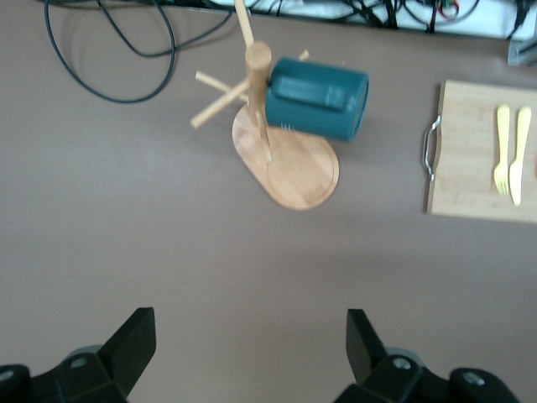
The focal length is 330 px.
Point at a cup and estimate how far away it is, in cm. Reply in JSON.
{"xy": [321, 97], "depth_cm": 31.7}
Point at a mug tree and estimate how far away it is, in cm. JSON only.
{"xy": [289, 164], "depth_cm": 57.7}
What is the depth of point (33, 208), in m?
0.567
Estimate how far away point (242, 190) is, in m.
0.585
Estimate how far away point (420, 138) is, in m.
0.596
